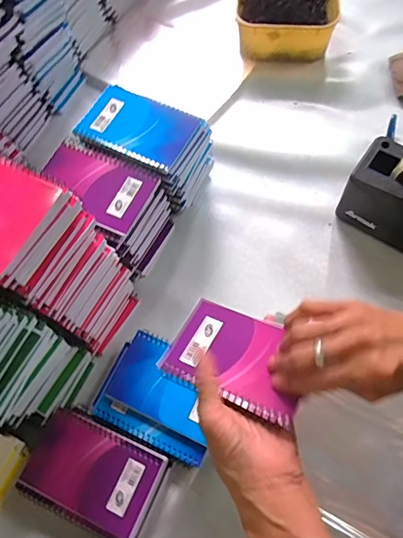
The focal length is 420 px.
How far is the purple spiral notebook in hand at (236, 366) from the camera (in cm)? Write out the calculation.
Edges: (172, 343), (298, 405)
True span ≈ 12.5 cm
Span in pixels = sqrt((298 - 172)^2 + (405 - 343)^2) = 140 px
Distance from the camera = focal length * true span / span in pixels = 420 * 12.5 / 140 = 37.5 cm
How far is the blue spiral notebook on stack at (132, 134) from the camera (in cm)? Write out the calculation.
Edges: (73, 131), (207, 125)
True span ≈ 16.0 cm
Span in pixels = sqrt((207 - 73)^2 + (131 - 125)^2) = 134 px
Distance from the camera = focal length * true span / span in pixels = 420 * 16.0 / 134 = 50.1 cm
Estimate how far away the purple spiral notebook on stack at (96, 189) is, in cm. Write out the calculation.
Edges: (52, 155), (141, 211)
True span ≈ 12.0 cm
Span in pixels = sqrt((141 - 52)^2 + (211 - 155)^2) = 105 px
Distance from the camera = focal length * true span / span in pixels = 420 * 12.0 / 105 = 48.0 cm
